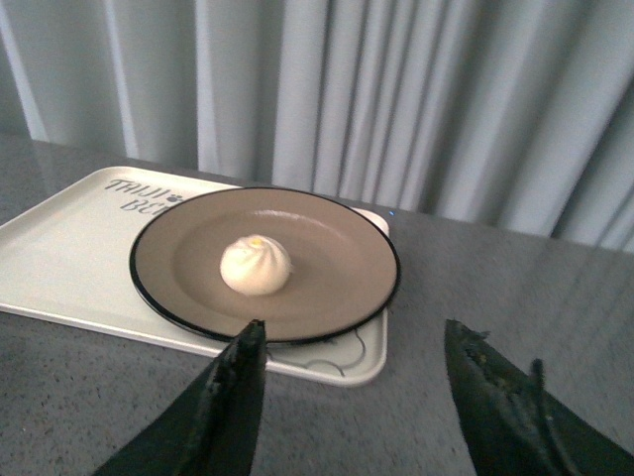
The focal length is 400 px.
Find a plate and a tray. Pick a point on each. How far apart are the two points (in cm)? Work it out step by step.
Plate: at (342, 283), depth ≈ 36.4 cm
Tray: at (64, 250), depth ≈ 39.5 cm
Offset across the image ≈ 28.0 cm
Depth offset = 39.5 - 36.4 = 3.1 cm
Straight-line distance = √(offset across the image² + depth offset²) = √(28.0² + 3.1²) = 28.2 cm
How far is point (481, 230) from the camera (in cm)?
54.1
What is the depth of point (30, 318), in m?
0.313
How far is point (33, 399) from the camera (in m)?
0.258
